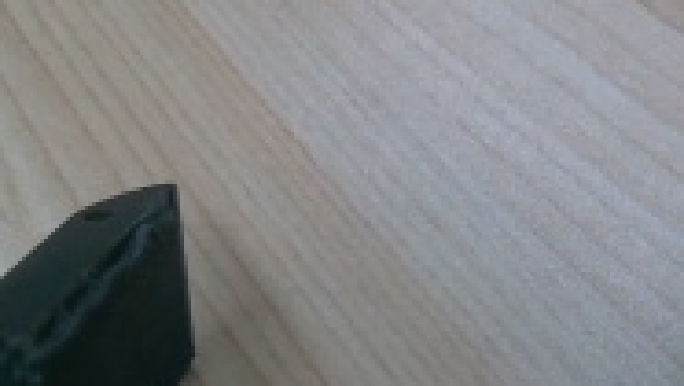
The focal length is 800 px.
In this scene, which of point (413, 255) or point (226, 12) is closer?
point (413, 255)

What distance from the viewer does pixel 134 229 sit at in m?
0.08

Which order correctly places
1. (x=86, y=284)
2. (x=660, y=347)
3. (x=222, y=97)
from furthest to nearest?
(x=222, y=97)
(x=660, y=347)
(x=86, y=284)

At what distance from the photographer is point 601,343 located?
3.95 inches

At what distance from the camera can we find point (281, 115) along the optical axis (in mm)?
120

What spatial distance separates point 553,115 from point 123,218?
0.07 meters

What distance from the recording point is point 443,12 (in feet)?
0.42

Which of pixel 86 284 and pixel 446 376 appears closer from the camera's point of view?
pixel 86 284

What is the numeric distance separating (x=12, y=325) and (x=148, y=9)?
0.08 metres

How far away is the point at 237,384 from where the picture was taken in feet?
0.34

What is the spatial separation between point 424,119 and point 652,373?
47mm

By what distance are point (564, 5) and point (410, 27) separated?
2.5 centimetres

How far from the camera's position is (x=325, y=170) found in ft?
0.38

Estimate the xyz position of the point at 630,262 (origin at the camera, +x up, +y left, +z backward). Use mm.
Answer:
(-9, -39, -105)

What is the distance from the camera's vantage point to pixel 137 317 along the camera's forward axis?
0.08 metres

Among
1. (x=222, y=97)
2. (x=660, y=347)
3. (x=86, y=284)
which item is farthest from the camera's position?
(x=222, y=97)

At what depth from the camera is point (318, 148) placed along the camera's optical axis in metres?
0.12

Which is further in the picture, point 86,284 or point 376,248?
point 376,248

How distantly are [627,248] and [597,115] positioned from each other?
0.02 metres

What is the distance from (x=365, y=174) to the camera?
115 millimetres

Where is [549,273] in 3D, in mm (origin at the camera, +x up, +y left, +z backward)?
(-11, -28, -105)

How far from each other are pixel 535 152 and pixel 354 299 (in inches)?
1.33

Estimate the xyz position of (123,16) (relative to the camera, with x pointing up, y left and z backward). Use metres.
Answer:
(0.028, 0.035, -0.132)
